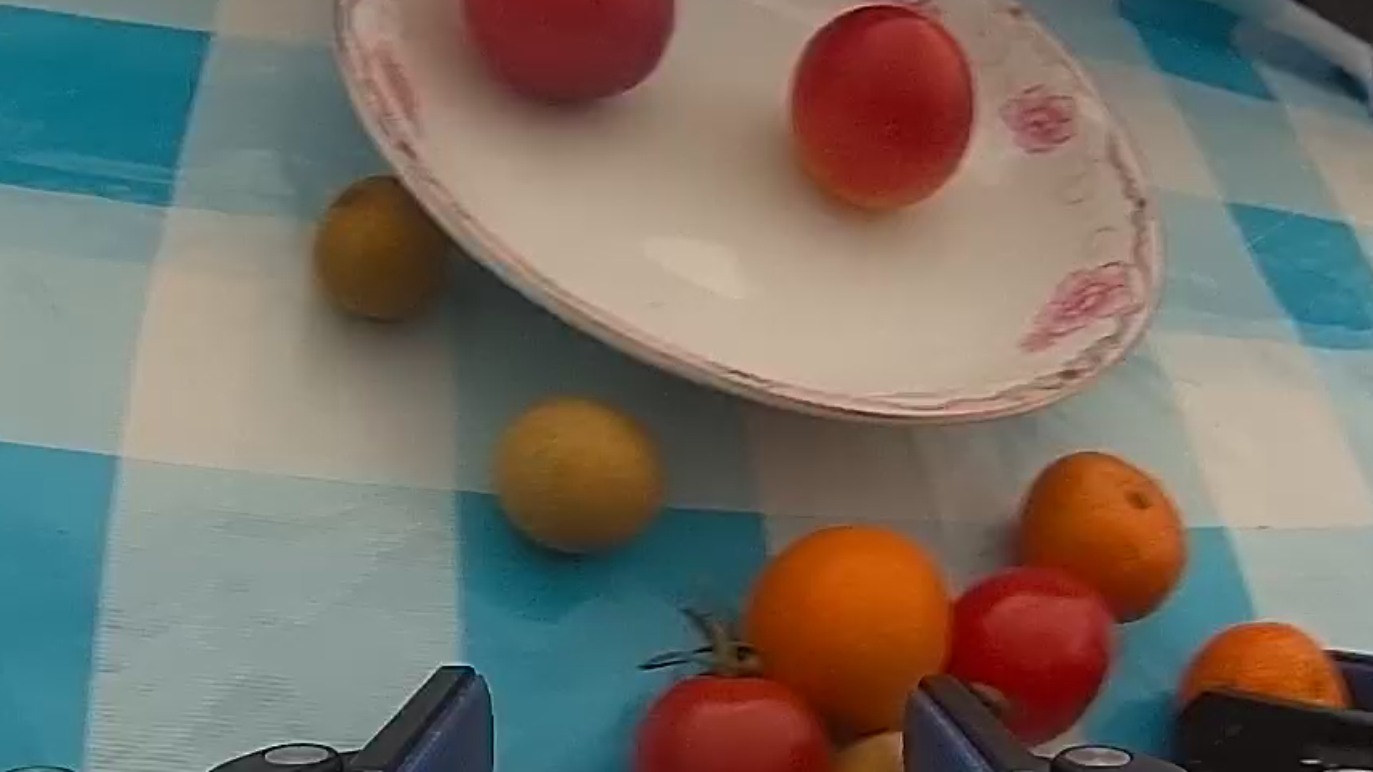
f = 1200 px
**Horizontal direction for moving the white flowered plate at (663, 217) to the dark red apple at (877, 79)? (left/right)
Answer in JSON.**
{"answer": "right"}

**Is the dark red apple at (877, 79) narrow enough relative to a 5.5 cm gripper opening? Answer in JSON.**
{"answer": true}

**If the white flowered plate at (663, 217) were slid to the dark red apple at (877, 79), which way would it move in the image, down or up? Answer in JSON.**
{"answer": "up"}

